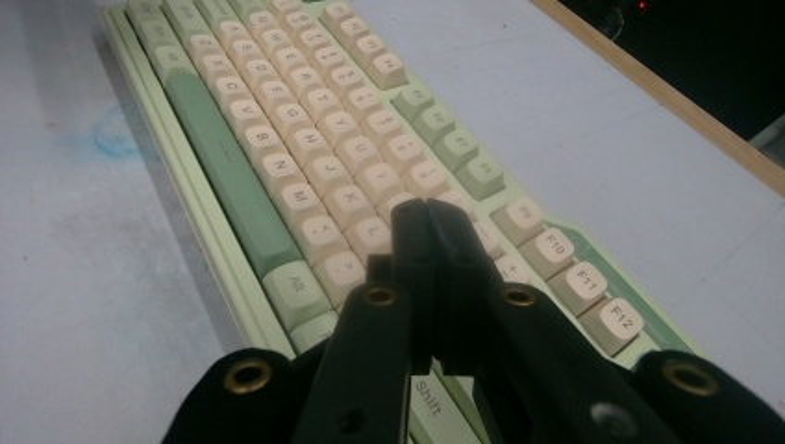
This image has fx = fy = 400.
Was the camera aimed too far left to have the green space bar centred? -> No.
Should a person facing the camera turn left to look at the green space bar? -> No.
